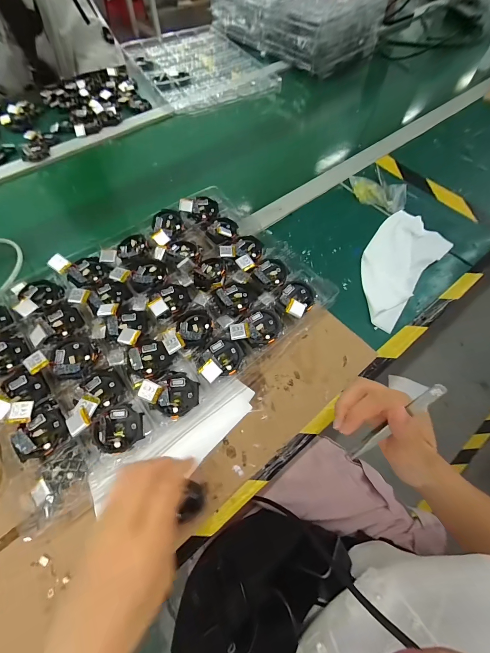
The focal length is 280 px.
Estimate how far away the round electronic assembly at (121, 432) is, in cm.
30.7
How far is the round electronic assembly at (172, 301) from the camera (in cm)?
38.9
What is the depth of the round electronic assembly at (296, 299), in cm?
38.2
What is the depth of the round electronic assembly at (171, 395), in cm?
32.5
